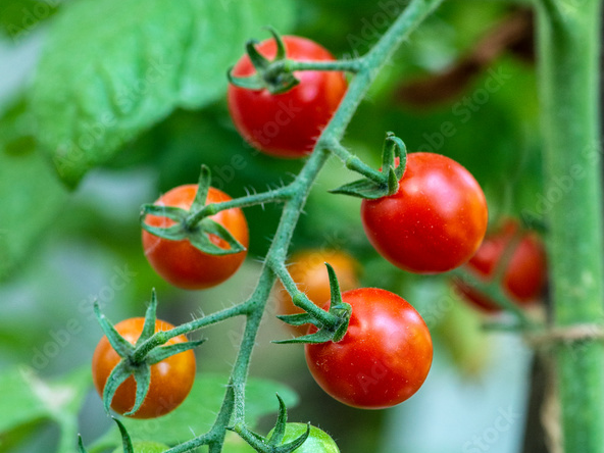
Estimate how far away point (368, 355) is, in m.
0.55
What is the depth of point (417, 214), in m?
0.56
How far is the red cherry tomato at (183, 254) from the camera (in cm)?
57.1
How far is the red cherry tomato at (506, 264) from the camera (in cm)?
87.1
